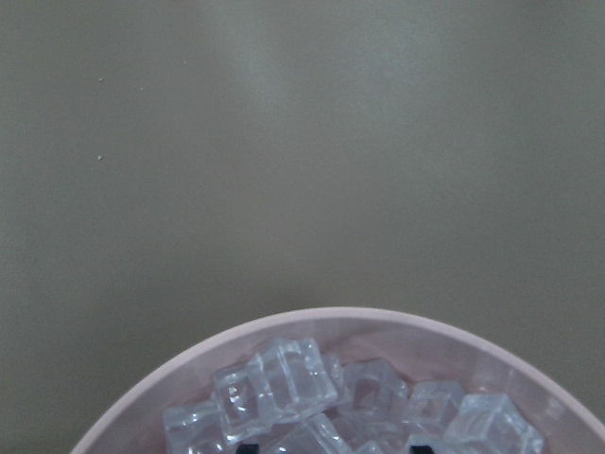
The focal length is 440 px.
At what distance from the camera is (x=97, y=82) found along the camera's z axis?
287mm

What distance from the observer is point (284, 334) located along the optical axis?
15.4cm

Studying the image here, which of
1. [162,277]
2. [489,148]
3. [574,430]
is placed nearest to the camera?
[574,430]

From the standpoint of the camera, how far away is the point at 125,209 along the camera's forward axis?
0.854 ft

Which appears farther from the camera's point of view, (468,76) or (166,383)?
(468,76)

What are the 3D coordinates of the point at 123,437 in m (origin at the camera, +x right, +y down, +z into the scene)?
(-0.061, 0.071, 0.150)

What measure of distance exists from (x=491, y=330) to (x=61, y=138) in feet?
0.913

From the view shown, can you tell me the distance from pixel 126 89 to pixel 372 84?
160 mm

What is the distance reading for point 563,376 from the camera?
22.9 centimetres

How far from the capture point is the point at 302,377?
0.514 ft

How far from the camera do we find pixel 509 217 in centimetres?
25.6

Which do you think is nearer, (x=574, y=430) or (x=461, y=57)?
(x=574, y=430)

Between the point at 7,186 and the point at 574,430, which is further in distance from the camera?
the point at 7,186

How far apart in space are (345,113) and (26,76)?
0.694ft

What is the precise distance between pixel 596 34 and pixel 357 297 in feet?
0.805

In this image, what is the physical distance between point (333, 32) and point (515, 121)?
0.435ft

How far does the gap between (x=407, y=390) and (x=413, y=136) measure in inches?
6.22

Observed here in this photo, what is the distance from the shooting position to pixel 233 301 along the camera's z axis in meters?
0.243

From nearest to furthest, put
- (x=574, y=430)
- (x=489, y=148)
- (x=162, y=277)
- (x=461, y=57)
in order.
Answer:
(x=574, y=430), (x=162, y=277), (x=489, y=148), (x=461, y=57)

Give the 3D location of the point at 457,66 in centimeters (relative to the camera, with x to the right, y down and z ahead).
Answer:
(10.1, -10.7, 28.9)

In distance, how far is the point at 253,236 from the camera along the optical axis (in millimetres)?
254

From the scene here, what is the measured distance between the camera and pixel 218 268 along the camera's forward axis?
249 millimetres

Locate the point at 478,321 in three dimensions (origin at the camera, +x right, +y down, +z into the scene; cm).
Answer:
(9.5, 5.0, 23.8)
